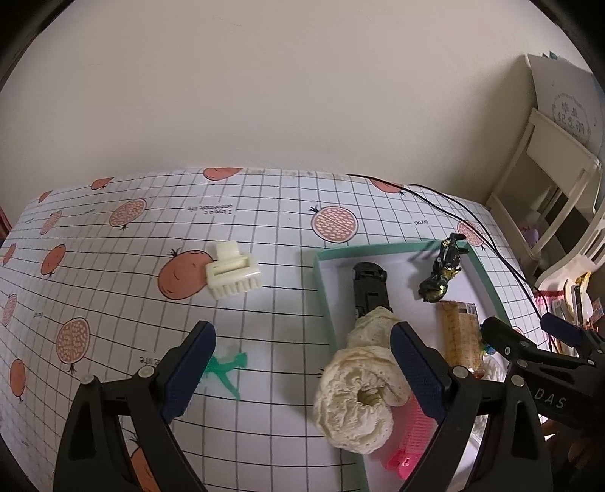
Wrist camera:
far object the spot at [346, 304] vs the spot at [143, 210]: the spot at [143, 210]
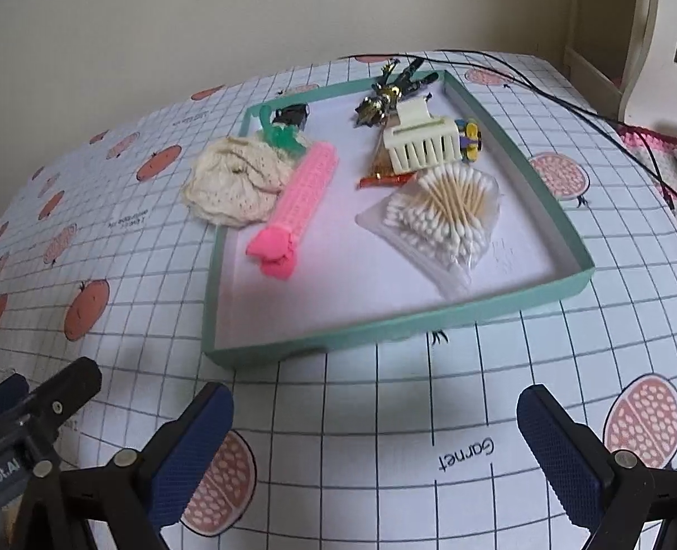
far object the spot at [128, 126] vs the spot at [133, 217]: the spot at [128, 126]
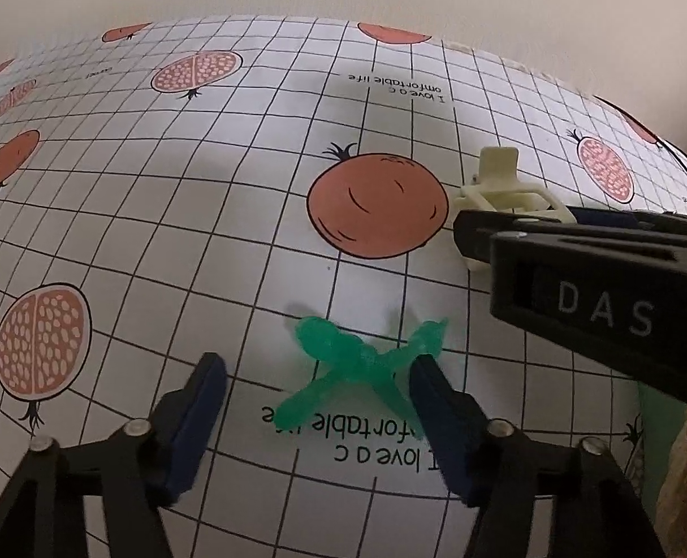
far object the spot at [184, 87] vs the spot at [344, 483]: the spot at [184, 87]
